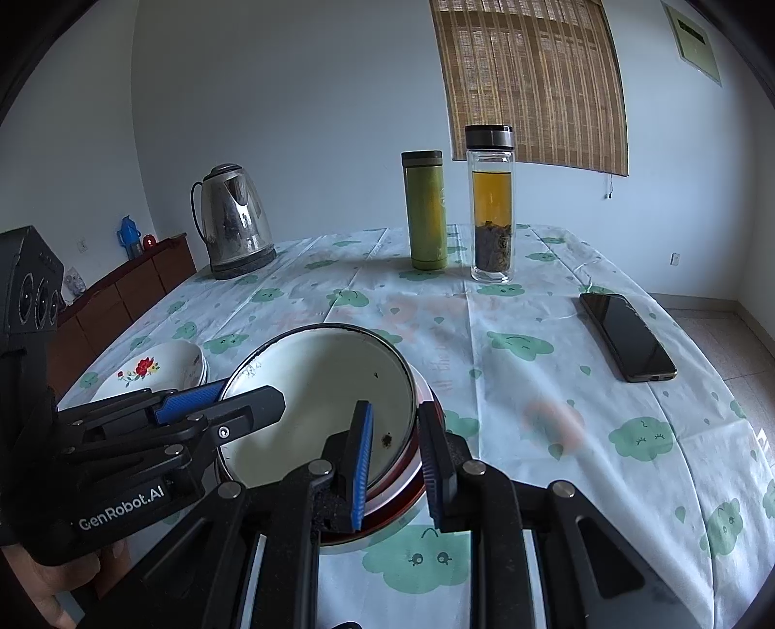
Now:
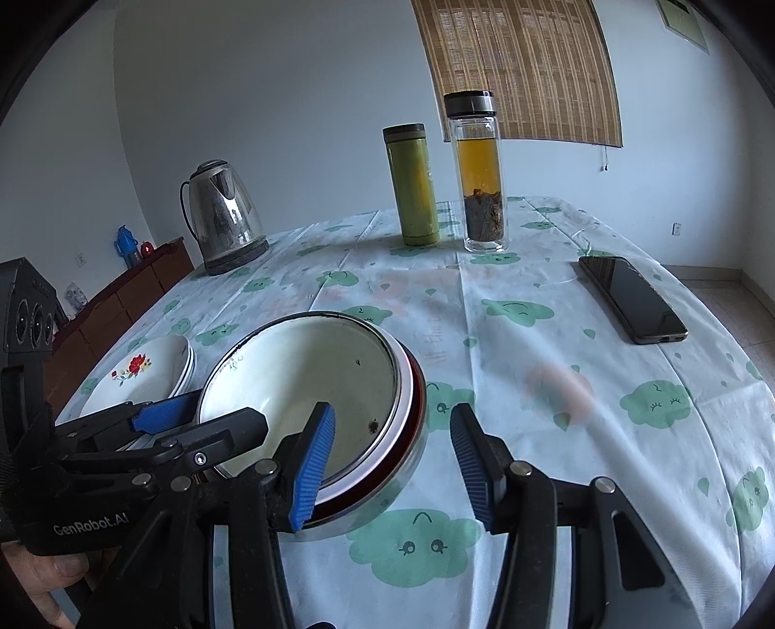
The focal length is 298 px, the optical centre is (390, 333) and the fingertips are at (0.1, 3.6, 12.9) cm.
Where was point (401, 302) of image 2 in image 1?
[410, 328]
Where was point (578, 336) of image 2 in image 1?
[574, 372]
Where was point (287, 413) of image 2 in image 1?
[300, 423]
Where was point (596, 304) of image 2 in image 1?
[593, 341]
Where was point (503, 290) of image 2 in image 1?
[507, 323]
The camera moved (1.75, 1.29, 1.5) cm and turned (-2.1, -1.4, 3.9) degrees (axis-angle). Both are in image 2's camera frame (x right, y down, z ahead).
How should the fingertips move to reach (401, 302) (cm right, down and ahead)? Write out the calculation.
In image 1: (410, 328)
Lens distortion: small
Without the rotation = (410, 328) rotated by (2.1, 1.4, -3.9) degrees = (417, 315)
Parallax in x = 417 - 401 = 16 px
Pixels from centre = 417 - 390 = 27 px
Depth = (focal length * move right - pixels from centre * move ahead) / parallax = (298 * 1.75 - 27 * 1.5) / 16 = (521.5 - 40.5) / 16 = 481 / 16 = 30.1 cm
Right of the camera = (x - centre x) * depth / focal length = (401 - 390) * 30.1 / 298 = 1.1 cm
Down from the camera = (y - centre y) * depth / focal length = (302 - 333) * 30.1 / 298 = -3.1 cm
From the fingertips = (right, down, depth) - fingertips = (1.1, -3.1, 30.1) - (0.1, 3.6, 12.9) = (1.0, -6.7, 17.2) cm
If I closed now, would that point be between the fingertips? no
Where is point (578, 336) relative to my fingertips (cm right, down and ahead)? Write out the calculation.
In image 1: (574, 372)
Lens distortion: too large to triangulate
Estimated depth: about 21.5 cm
Right of the camera: about 15.8 cm
Down from the camera: about 0.3 cm
From the fingertips = (right, down, depth) - fingertips = (15.8, 0.3, 21.5) - (0.1, 3.6, 12.9) = (15.7, -3.3, 8.6) cm
If I closed now, would that point be between the fingertips? no
